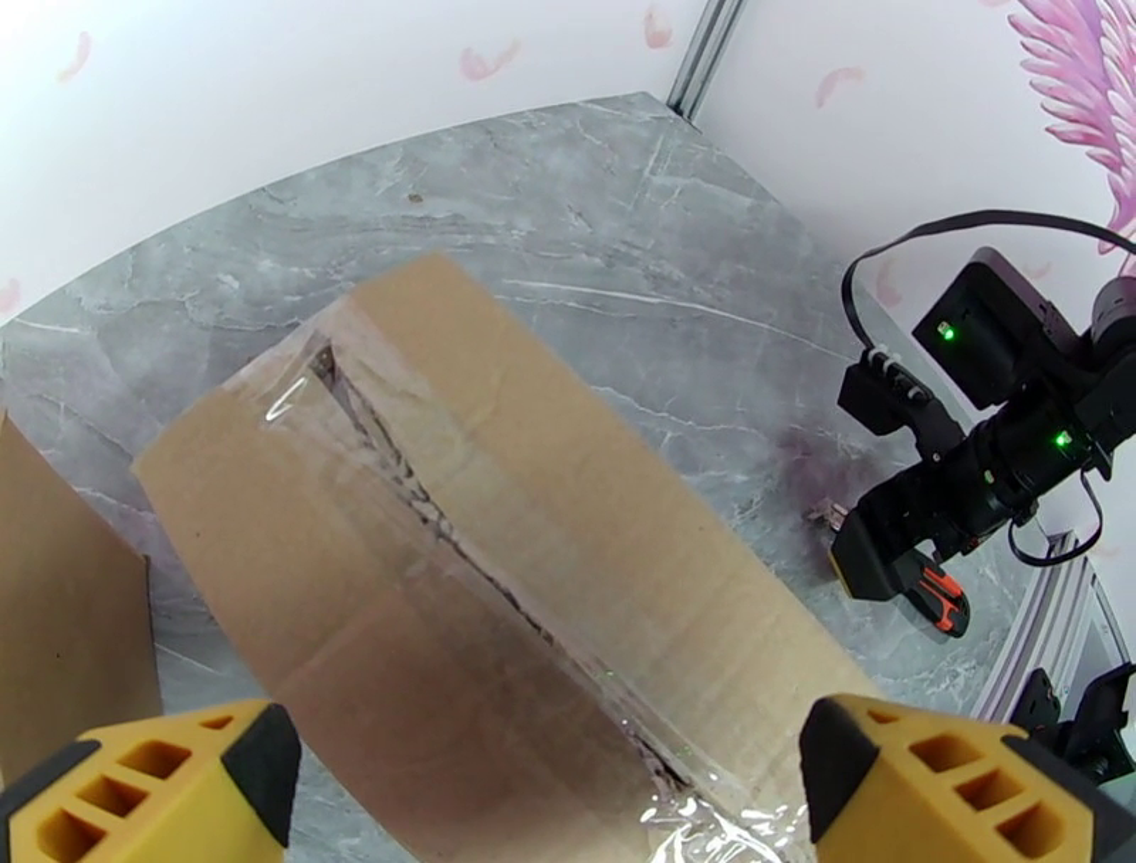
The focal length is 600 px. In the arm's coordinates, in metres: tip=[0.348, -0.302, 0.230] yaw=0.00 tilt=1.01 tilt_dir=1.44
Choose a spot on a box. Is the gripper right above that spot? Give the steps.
Box: pixel (514, 633)
Going straight down, the gripper lands at: (517, 740)
Gap right in the image ≈ -0.002 m
Gap up in the image ≈ 0.027 m
Image right, in the arm's axes = (cos(yaw), sin(yaw)) = (cos(0.00), sin(0.00)) = (1.000, 0.000)
Image up, in the arm's axes = (-sin(yaw), cos(yaw)) = (0.000, 1.000)
Move = gap right × image right + gap up × image up = -0.002 × (1.000, 0.000) + 0.027 × (0.000, 1.000) = (-0.002, 0.027) m
Goal = tip + move = (0.348, -0.302) + (-0.002, 0.027) = (0.346, -0.275) m
Distance to move = √((-0.002)² + 0.027²) = 0.027 m
Lined up (within 0.02 m)? 0.027 ≥ 0.02, so no
